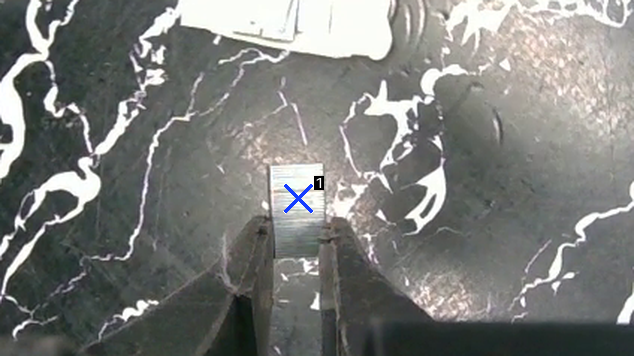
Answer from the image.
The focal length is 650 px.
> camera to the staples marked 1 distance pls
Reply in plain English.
About 14.6 cm from the camera.
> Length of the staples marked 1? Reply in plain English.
I'd guess 2.1 cm.
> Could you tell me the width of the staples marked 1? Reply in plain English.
Close to 1.3 cm.
